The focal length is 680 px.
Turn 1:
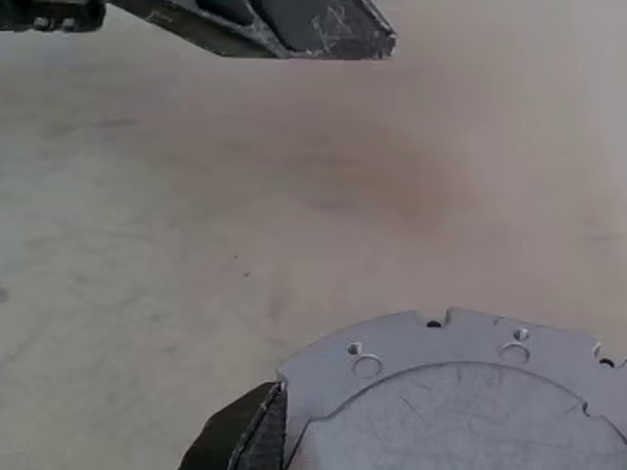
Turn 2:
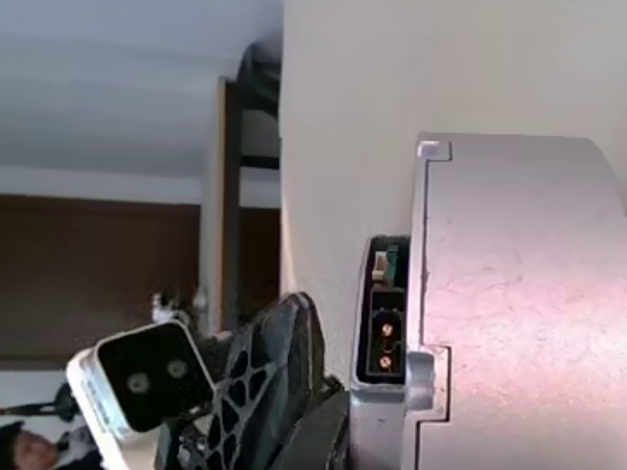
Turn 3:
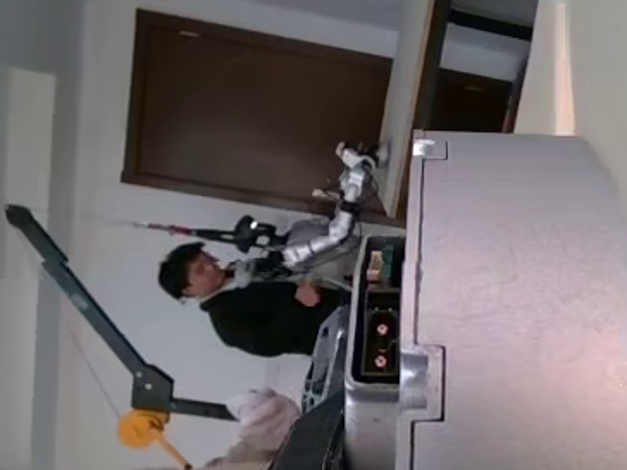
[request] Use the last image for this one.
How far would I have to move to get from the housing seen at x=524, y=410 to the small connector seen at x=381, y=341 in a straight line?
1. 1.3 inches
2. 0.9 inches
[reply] 2
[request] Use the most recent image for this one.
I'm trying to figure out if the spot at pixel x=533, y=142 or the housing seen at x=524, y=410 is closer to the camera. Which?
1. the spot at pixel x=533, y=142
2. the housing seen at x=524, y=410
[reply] 2
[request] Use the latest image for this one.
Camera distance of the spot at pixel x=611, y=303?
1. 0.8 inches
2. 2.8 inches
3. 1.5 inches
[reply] 2
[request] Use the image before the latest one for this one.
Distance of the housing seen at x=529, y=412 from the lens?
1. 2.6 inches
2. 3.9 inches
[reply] 1
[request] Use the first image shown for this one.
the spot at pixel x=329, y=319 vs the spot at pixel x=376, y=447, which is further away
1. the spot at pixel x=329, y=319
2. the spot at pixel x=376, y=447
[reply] 1
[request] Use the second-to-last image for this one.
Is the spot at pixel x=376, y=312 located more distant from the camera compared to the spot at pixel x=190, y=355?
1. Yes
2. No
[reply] 2
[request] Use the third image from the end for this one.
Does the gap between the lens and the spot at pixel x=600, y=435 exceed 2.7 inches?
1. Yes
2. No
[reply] 1
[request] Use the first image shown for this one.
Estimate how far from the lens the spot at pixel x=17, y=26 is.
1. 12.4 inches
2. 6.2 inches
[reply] 2
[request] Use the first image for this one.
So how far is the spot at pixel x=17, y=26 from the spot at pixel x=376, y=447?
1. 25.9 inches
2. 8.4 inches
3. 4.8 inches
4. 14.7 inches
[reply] 3
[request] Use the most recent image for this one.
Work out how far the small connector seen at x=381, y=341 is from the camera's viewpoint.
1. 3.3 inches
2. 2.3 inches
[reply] 1
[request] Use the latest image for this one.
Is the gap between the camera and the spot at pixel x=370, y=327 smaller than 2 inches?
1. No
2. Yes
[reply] 1
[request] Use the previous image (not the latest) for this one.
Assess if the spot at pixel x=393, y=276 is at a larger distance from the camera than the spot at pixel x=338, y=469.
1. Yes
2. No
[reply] 1
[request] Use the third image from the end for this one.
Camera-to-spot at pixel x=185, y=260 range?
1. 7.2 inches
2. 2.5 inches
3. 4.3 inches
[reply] 1
